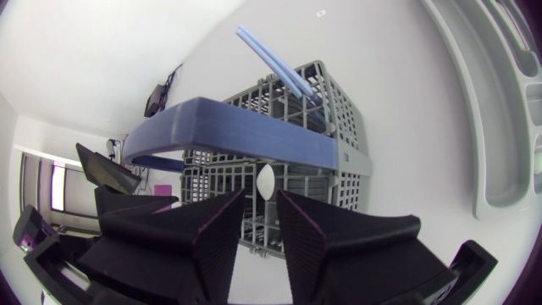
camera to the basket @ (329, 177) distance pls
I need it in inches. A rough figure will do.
4 in
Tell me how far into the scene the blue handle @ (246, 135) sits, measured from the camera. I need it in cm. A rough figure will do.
7 cm
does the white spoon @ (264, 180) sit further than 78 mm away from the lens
yes
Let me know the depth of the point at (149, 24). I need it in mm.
552 mm
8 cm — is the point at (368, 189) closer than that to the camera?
no
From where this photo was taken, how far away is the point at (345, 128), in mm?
141 mm
